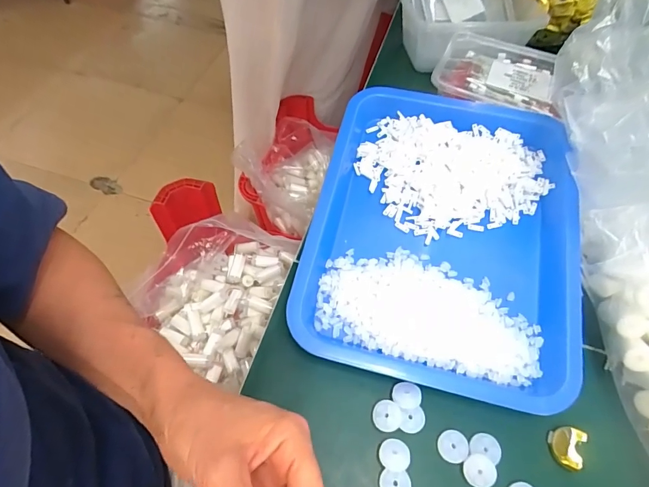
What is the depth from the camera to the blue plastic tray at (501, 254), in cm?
35.5
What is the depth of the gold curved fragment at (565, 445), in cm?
28.2
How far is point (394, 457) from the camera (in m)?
0.270
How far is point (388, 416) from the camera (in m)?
0.284
